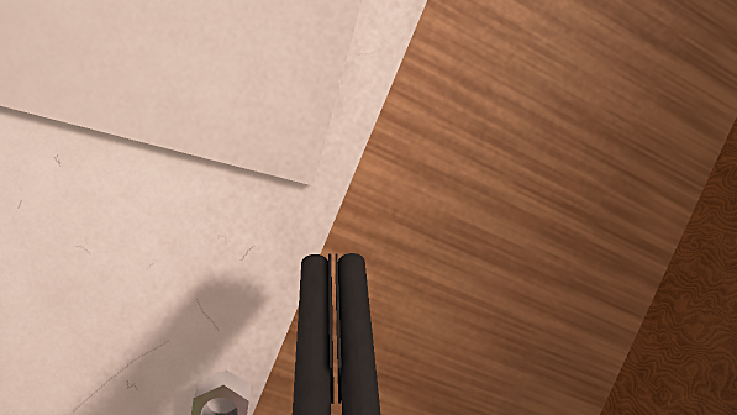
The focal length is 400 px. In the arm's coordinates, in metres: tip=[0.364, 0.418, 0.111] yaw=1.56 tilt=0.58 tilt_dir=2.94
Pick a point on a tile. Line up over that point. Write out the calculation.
Tile: pixel (164, 14)
Going straight down, the gripper lands at: (320, 244)
Offset right in the picture ≈ -0.043 m
Offset up in the picture ≈ 0.069 m
Picture right, in the arm's axes = (cos(yaw), sin(yaw)) = (cos(1.56), sin(1.56)) = (0.011, 1.000)
Picture up, in the arm's axes = (-sin(yaw), cos(yaw)) = (-1.000, 0.011)
Move = offset right × picture right + offset up × picture up = -0.043 × (0.011, 1.000) + 0.069 × (-1.000, 0.011) = (-0.069, -0.042) m
Target = tip + move = (0.364, 0.418) + (-0.069, -0.042) = (0.295, 0.376) m
Distance to move = √((-0.069)² + (-0.042)²) = 0.081 m
Lined up before the move (within 0.02 m)? 0.081 ≥ 0.02, so no
